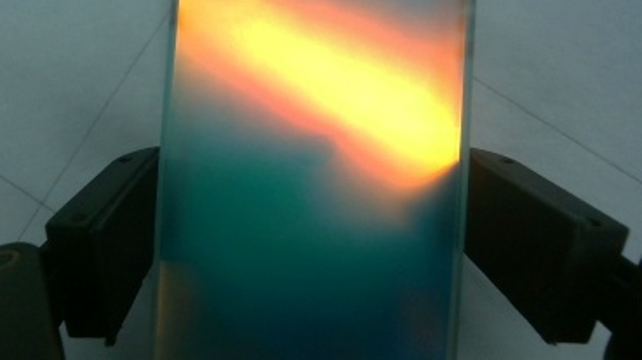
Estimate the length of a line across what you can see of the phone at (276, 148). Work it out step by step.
True size ≈ 6.8 cm
Endpoints: (162, 144), (464, 157)
Size in pixels = sqrt((464 - 162)^2 + (157 - 144)^2) = 302 px
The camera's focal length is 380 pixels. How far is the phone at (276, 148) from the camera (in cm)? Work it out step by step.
Depth = focal length * true size / size in pixels = 380 * 6.8 / 302 = 8.6 cm
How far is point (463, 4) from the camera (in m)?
0.09
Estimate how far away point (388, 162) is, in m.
0.09
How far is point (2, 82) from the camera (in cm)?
10.5
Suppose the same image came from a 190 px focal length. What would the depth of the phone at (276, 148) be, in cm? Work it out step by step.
Depth = focal length * true size / size in pixels = 190 * 6.8 / 302 = 4.3 cm
